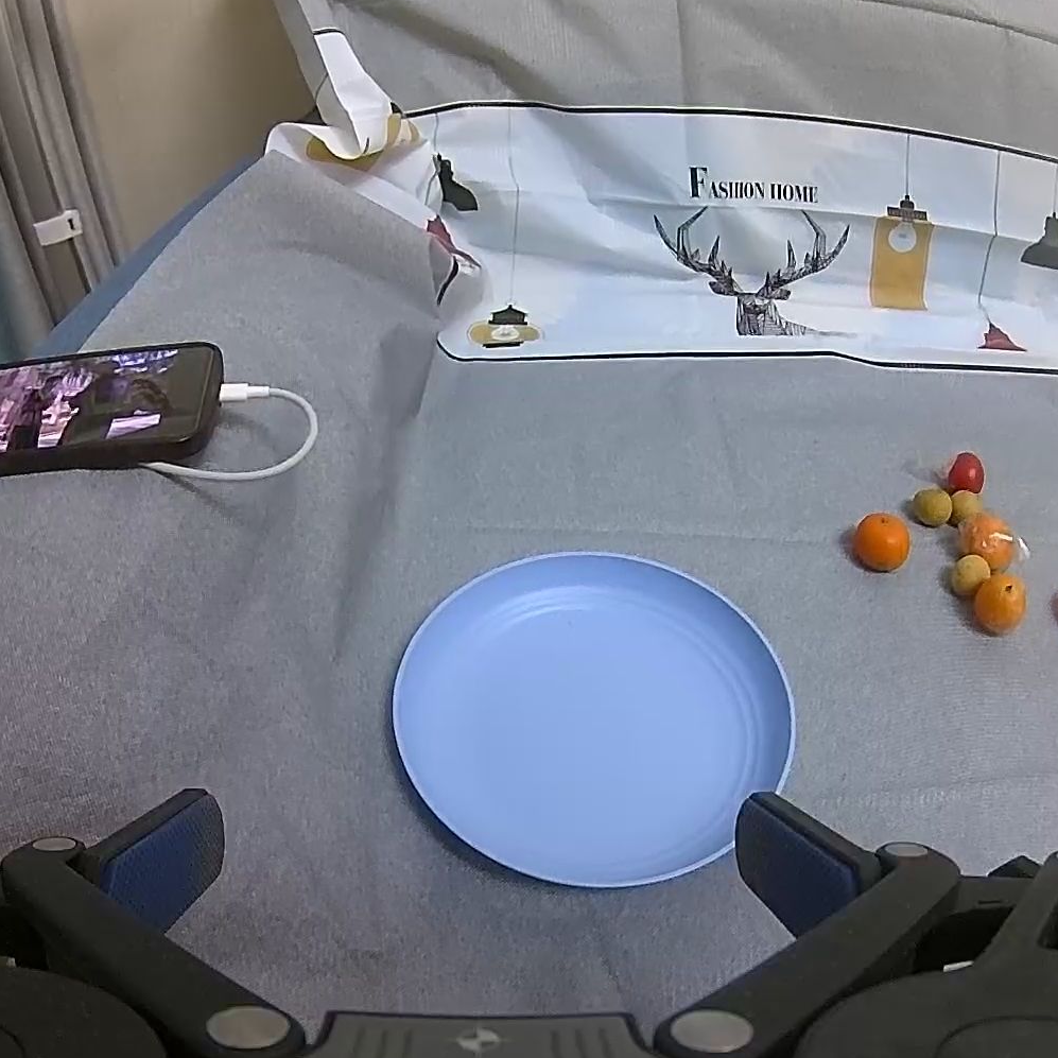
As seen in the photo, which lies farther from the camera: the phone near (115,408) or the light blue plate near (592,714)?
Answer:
the light blue plate
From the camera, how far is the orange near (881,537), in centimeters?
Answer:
about 46 centimeters
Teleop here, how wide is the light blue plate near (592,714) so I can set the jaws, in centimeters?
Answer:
about 20 centimeters
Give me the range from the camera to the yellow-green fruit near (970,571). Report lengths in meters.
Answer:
about 0.44 meters
